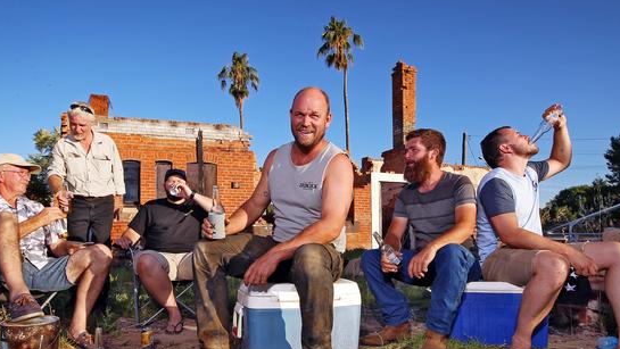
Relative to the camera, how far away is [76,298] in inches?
126

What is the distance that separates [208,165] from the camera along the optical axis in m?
13.2

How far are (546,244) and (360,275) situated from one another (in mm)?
4239

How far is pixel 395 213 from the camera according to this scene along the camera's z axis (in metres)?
3.56

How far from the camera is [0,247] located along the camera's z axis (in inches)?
108

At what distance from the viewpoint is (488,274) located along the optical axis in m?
3.15

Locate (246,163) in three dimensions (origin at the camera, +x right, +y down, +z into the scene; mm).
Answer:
(-1869, -332, 13572)

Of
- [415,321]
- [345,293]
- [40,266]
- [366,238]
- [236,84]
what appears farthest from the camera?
[236,84]

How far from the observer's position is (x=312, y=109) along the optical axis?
2718 mm

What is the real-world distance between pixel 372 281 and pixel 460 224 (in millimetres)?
726

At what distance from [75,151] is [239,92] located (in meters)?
25.5

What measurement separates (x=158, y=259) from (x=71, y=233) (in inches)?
45.6

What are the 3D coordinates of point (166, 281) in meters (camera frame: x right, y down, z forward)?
(-1.18, 0.88, 3.79)

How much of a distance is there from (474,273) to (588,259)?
0.66 m

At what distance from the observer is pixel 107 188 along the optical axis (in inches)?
181

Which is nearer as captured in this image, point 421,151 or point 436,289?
point 436,289

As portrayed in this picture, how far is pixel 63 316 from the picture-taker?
12.8ft

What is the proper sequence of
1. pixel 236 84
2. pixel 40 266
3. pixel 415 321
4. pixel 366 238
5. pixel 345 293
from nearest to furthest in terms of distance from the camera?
pixel 345 293 → pixel 40 266 → pixel 415 321 → pixel 366 238 → pixel 236 84

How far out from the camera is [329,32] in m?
25.8

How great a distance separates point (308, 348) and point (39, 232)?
7.92 ft

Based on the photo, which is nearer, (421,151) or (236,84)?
(421,151)

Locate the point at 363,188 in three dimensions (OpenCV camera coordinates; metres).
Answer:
(1.80, 0.46, 15.87)

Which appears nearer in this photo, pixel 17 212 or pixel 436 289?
pixel 436 289
